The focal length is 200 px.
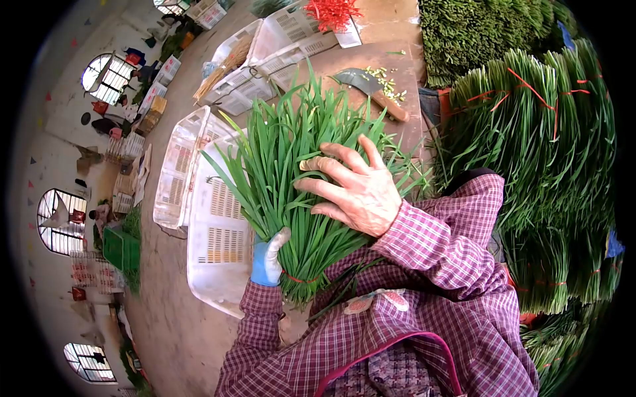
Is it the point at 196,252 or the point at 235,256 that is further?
the point at 235,256

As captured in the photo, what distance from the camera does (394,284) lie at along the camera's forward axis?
40.5 cm

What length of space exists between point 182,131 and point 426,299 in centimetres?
154.1

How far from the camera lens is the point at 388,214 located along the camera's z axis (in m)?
0.24

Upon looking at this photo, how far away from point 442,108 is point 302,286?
889 millimetres

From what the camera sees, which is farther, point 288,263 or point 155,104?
point 155,104

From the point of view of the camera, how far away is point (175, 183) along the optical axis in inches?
43.45

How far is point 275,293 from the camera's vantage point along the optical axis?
1.165 ft

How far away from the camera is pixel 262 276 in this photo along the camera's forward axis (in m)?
0.34

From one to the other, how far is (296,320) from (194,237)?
59.2cm

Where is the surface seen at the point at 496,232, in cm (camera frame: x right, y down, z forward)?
(70.1, 15.2, 56.8)

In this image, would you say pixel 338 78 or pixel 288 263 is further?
pixel 338 78

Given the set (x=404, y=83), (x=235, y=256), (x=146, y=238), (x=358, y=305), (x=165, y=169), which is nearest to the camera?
(x=358, y=305)

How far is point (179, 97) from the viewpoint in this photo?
1990mm

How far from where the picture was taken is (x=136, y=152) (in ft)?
7.22

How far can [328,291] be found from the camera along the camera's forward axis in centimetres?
45.8

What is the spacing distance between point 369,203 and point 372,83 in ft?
1.27

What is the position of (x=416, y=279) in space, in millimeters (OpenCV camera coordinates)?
(202, 179, 365)

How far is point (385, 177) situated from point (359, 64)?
1.536ft

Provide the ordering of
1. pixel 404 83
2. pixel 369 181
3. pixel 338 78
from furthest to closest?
pixel 338 78, pixel 404 83, pixel 369 181

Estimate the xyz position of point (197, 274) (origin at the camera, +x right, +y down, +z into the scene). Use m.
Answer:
(-0.530, 0.351, 0.716)

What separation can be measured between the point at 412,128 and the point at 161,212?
1.35m

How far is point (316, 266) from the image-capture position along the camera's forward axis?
366 mm
